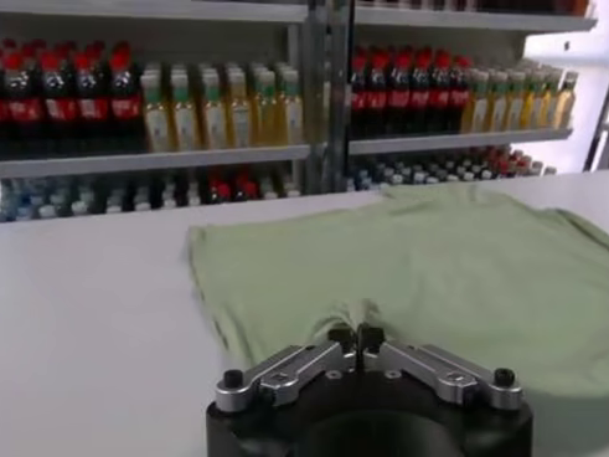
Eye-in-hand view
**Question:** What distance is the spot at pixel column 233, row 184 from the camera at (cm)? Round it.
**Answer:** That's 126 centimeters.

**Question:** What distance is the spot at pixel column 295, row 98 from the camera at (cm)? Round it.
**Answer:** That's 115 centimeters.

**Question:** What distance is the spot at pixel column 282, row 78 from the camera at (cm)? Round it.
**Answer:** That's 114 centimeters.

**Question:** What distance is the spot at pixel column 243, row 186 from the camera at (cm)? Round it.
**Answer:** That's 123 centimeters.

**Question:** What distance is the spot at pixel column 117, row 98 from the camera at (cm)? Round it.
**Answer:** That's 104 centimeters.

